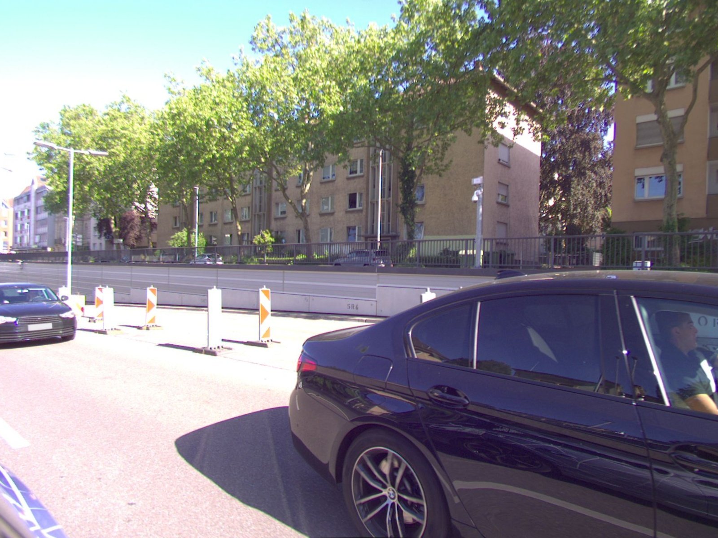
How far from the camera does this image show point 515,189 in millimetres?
33311

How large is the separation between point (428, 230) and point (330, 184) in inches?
446

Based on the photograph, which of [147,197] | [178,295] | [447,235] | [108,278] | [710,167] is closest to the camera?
[710,167]

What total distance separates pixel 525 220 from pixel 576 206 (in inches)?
331

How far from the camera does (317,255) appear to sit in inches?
1587

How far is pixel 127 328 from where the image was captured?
14.4 m

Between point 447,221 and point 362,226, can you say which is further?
point 362,226

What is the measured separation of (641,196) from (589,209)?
15.3 metres

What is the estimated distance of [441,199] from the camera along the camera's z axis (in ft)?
104

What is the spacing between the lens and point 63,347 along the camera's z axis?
407 inches

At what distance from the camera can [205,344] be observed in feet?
33.4

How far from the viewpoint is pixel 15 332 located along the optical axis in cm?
1066

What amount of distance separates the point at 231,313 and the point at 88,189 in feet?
123

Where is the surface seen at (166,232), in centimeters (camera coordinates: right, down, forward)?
(-2597, -490, 6125)

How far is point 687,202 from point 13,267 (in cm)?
7053

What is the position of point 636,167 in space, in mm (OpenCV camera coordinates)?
(14790, -5291, 23470)

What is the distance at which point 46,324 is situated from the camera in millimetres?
11029

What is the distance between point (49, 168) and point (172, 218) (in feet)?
49.6

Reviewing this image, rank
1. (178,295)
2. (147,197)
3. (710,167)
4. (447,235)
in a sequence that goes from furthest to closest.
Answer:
1. (147,197)
2. (447,235)
3. (178,295)
4. (710,167)

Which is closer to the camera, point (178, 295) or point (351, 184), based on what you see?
point (178, 295)

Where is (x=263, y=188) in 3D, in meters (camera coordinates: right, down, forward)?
(-9.70, -8.01, 45.88)

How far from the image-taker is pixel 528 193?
35.2 metres

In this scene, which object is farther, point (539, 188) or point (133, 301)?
point (539, 188)
